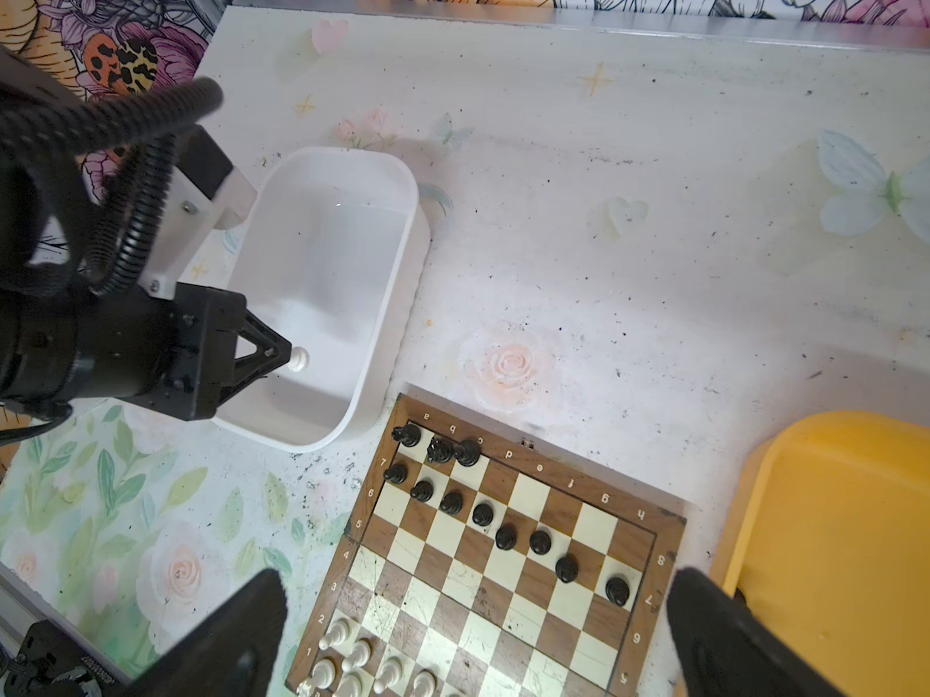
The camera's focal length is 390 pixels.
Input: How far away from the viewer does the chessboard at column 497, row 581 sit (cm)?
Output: 29.5
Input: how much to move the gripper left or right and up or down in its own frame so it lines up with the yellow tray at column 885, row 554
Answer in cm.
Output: 26.4 to the right, 12.7 down
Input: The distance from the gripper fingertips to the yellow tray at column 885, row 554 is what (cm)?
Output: 31.3
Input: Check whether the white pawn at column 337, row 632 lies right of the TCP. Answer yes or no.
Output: no
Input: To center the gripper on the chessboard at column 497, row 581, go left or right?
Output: right
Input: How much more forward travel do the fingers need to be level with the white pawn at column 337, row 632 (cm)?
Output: 12.8
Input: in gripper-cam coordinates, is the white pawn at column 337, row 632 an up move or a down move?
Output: down
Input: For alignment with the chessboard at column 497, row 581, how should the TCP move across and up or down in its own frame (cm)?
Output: 1.8 to the right, 18.1 down
